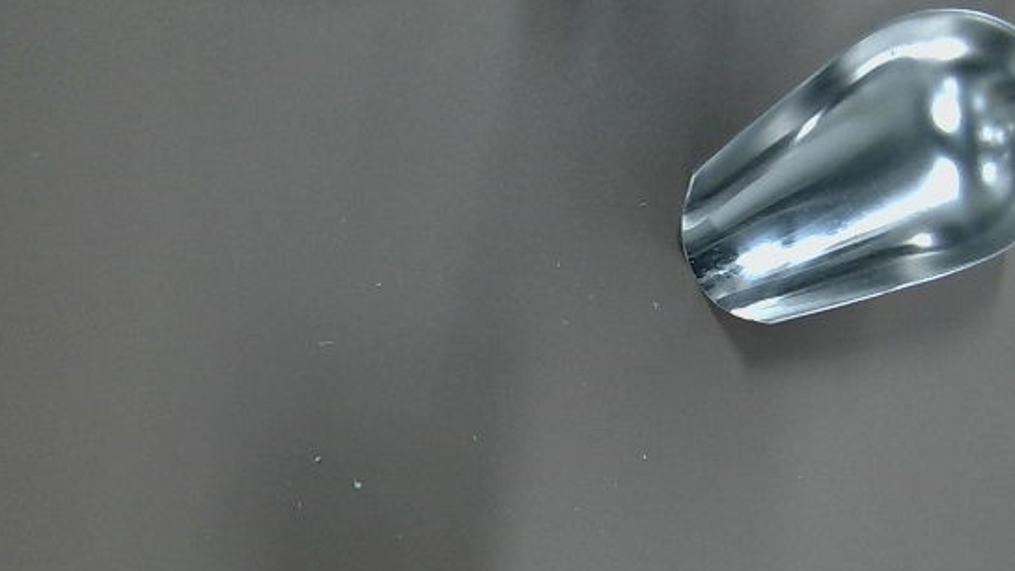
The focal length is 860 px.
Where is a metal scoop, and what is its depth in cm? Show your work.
Location: (877, 161)
Edge pixels: (896, 21), (985, 259)
Size in pixels = sqrt((985 - 896)^2 + (259 - 21)^2) = 254 px
True size ≈ 9.8 cm
Distance = focal length * true size / size in pixels = 860 * 9.8 / 254 = 33.2 cm
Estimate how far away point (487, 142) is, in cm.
36.3
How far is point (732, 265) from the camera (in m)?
0.352
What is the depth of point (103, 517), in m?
0.354
